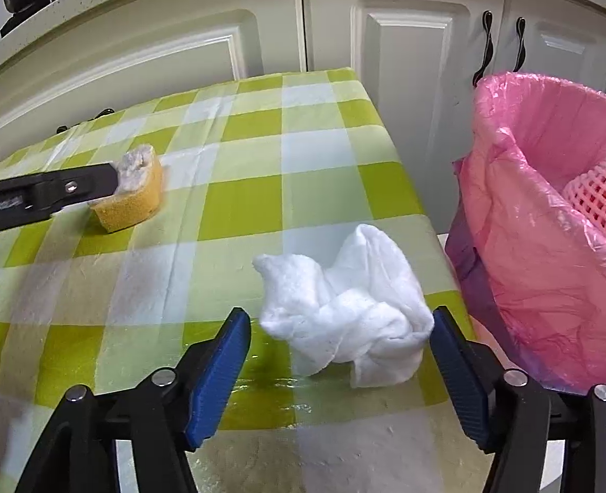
(1) Okay, the spot at [240, 442] versus the spot at [187, 67]: which one's closer to the camera?
Solution: The spot at [240, 442]
(2) The spot at [251, 320] — depth (centimetres)?
Solution: Approximately 16.2 cm
(3) How far off is the spot at [551, 380] from the spot at [251, 320] (centimetres)?
Solution: Approximately 17.0 cm
(4) What's the z-distance of the spot at [246, 371] from the camera (centimetres)?
Solution: Approximately 14.5 cm
(5) Under 20 cm from the camera, the spot at [428, 79]?
Solution: No
(6) Estimate the distance from the camera to the spot at [382, 14]. Report lengths in centimetres.
Solution: Approximately 34.1 cm
(7) Give the depth of the spot at [551, 380] relative to the camera. Report lengths in centimetres.
Solution: Approximately 13.0 cm
(8) What is the distance between the spot at [246, 371] and the spot at [187, 67], measured point to point (centimetres)?
Solution: Approximately 40.9 cm
